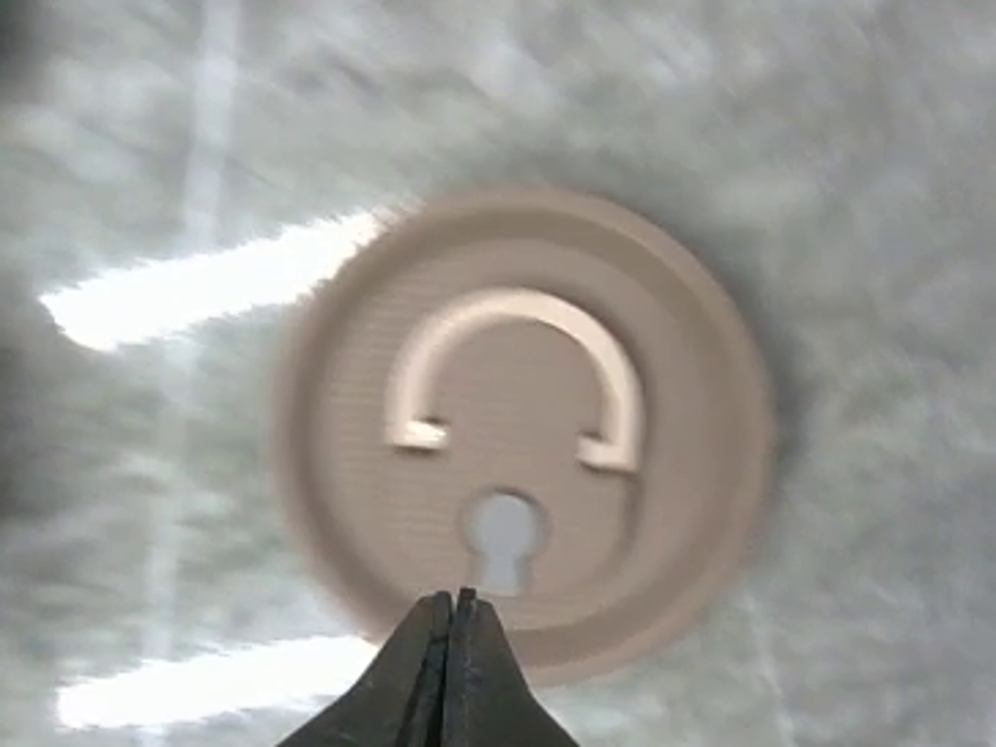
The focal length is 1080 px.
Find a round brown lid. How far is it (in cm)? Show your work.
Position in the image: (529, 409)
Opposite edges: (287, 356), (764, 499)
Apparent size = √((764 - 287)² + (499 - 356)²) = 498 px
Real size ≈ 11.7 cm
Depth = focal length × real size / apparent size = 1080 × 11.7 / 498 = 25.4 cm
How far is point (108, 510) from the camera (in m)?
0.289
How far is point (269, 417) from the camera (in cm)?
27.6
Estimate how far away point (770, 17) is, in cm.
24.0
